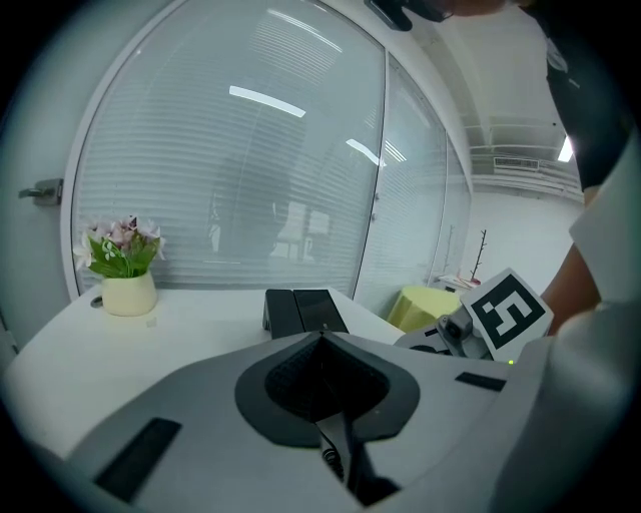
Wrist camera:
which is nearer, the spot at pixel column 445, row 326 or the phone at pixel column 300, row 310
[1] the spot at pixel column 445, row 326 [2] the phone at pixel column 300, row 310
[1] the spot at pixel column 445, row 326
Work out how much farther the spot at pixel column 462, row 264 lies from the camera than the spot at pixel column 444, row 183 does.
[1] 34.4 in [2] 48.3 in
[2] 48.3 in
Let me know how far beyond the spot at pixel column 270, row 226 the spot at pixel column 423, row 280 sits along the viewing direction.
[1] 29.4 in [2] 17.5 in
[1] 29.4 in
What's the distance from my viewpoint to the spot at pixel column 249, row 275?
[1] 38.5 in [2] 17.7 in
[2] 17.7 in
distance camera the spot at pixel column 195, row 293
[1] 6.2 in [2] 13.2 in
[2] 13.2 in
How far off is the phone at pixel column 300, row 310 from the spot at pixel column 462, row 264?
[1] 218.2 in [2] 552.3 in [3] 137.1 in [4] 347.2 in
[3] 137.1 in
